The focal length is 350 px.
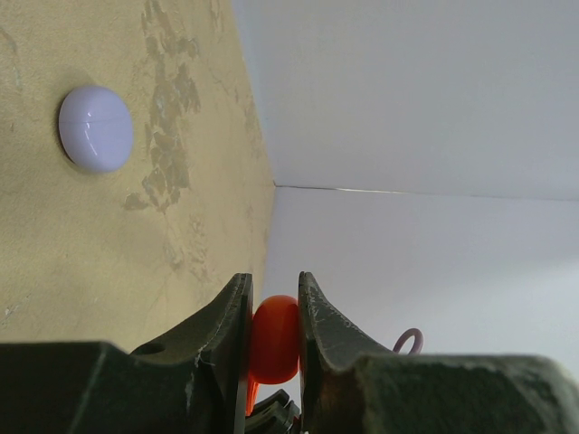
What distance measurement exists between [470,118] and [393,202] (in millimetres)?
307

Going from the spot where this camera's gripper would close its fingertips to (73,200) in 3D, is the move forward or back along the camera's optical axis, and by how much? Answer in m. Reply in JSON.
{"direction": "forward", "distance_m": 0.054}

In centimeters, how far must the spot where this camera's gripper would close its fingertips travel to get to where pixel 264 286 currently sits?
70.4

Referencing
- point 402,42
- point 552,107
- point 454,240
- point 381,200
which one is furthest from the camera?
point 381,200

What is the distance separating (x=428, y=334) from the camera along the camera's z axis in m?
0.774

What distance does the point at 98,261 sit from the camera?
0.227 m

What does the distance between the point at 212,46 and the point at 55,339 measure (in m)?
0.345

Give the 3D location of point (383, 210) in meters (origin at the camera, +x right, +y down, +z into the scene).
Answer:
(0.231, -0.026, 0.912)

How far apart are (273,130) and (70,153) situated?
57.6cm

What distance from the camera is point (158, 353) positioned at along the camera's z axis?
0.069 metres

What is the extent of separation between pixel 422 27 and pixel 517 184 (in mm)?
536

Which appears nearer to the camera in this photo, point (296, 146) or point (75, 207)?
point (75, 207)

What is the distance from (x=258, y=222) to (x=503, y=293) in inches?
23.05

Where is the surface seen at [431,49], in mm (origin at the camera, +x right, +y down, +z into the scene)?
(209, -261, 532)

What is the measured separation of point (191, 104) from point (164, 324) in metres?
0.219

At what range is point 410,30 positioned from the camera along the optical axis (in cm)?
50.6

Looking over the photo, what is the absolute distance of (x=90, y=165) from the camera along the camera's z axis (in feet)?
0.646

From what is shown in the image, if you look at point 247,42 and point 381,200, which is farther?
point 381,200

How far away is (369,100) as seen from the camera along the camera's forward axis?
64.2 cm

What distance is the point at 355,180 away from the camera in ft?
2.934

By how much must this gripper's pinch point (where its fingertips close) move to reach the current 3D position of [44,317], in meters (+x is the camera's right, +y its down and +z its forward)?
(-0.126, 0.028, 0.038)

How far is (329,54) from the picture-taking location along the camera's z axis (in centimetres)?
55.7

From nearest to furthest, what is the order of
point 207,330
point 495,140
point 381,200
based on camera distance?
1. point 207,330
2. point 495,140
3. point 381,200

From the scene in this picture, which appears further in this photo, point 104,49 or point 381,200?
point 381,200

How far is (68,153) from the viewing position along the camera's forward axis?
189 millimetres

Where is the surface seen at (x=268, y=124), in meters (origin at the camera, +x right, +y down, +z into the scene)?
(-0.053, -0.196, 0.721)

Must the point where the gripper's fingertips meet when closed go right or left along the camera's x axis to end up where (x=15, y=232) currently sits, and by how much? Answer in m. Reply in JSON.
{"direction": "left", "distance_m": 0.125}
